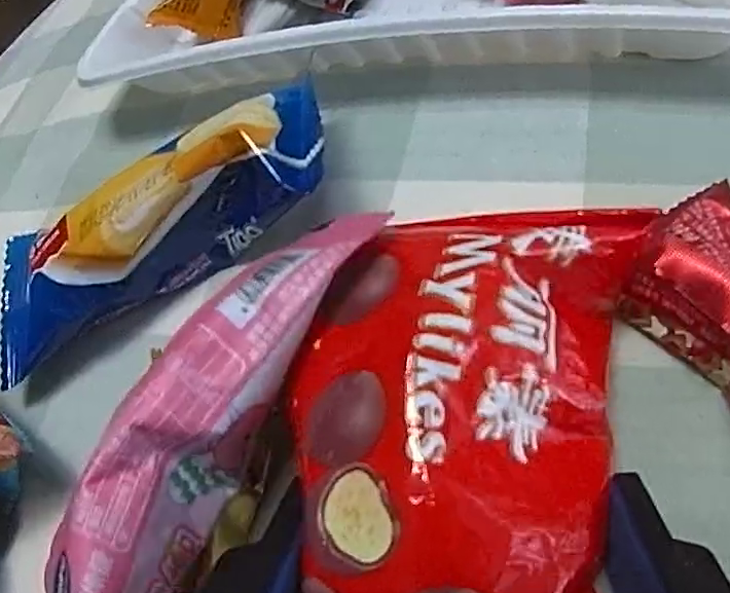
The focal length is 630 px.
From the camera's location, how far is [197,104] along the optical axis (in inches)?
9.57

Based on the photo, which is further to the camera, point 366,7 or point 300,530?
point 366,7

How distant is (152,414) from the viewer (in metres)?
0.11

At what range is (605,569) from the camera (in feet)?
0.31

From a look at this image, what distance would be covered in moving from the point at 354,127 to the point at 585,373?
0.404 ft

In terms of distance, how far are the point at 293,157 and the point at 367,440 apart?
8.1cm

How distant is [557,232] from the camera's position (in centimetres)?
12.6

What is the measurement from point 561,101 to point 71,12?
36.9 cm

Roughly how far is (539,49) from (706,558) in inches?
6.24

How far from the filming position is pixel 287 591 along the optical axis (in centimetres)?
9.0

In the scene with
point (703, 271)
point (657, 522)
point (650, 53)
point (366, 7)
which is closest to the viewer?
point (657, 522)

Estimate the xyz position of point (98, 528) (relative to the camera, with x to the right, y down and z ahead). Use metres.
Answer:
(-0.050, 0.041, 0.101)

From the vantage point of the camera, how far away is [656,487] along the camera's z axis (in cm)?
11.5

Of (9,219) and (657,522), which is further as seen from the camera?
(9,219)

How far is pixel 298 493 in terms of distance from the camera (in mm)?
106

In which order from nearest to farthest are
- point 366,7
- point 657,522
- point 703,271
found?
point 657,522, point 703,271, point 366,7

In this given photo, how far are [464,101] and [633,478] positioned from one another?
133 millimetres

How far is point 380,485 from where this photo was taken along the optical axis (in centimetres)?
9.7

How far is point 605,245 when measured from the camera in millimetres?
125

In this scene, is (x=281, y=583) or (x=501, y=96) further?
(x=501, y=96)

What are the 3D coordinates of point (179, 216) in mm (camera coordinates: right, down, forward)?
(-51, -22, 166)

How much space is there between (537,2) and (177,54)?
5.13 inches

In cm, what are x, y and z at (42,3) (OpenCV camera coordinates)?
(-130.9, -114.4, 204.9)
